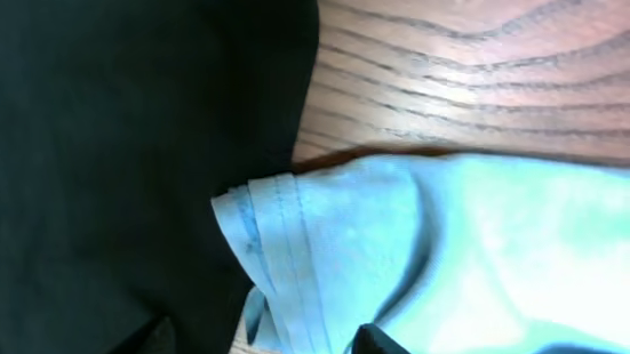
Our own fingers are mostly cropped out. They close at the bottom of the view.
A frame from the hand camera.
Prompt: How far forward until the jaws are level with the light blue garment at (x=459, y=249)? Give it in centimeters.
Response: 4.6 cm

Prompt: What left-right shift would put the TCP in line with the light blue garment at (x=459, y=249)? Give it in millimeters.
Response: 73 mm right

